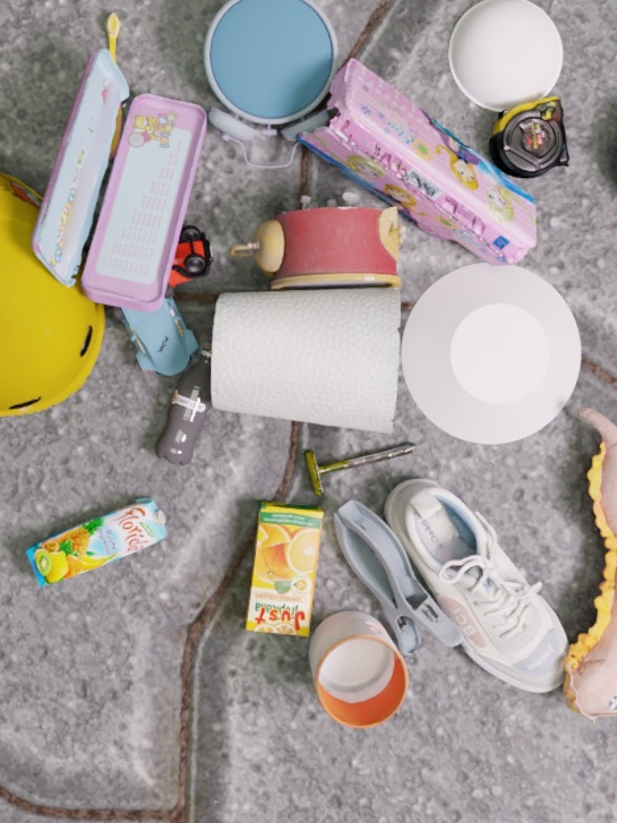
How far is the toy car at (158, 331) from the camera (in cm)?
109.9
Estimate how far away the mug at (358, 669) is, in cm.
110.4
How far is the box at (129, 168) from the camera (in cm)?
106.6
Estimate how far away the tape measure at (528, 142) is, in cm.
113.9
